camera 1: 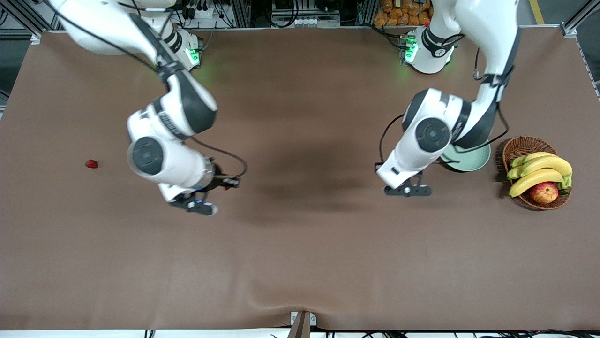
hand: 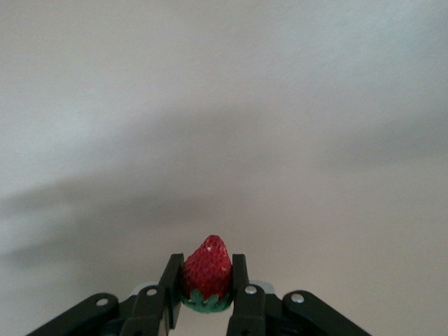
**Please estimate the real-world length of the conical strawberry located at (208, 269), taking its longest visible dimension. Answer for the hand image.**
about 36 mm

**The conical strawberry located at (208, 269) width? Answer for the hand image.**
about 25 mm

